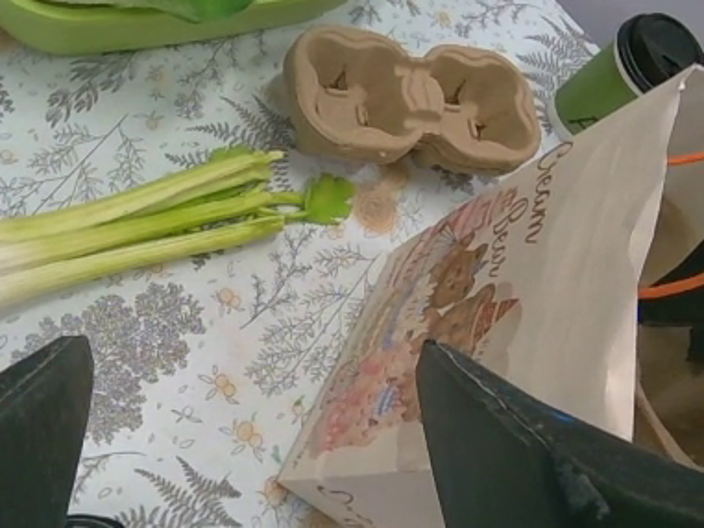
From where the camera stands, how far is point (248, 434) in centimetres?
48.1

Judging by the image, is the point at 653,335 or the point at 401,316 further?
the point at 401,316

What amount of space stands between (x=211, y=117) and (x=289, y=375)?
205 mm

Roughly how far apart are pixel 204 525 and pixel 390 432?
161mm

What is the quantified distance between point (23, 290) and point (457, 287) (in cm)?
25.1

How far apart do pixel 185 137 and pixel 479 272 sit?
0.264m

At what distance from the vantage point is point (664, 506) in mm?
69

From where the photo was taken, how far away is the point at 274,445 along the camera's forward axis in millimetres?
487

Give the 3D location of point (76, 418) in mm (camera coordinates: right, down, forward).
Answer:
(-53, 30, 135)

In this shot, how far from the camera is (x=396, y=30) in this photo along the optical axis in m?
0.673

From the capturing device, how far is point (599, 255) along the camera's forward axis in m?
0.278

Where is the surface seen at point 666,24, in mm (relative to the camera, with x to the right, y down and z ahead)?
(268, -206, 658)

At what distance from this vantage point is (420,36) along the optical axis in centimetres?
68.5

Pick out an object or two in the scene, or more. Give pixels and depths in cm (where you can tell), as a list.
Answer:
- paper bag (553,281)
- takeout coffee (614,72): 64.9 cm

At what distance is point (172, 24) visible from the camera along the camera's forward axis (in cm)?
48.8

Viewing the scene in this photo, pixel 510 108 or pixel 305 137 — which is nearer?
pixel 305 137

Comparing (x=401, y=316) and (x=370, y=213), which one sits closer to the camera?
(x=401, y=316)

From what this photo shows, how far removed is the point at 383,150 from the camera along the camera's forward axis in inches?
21.05
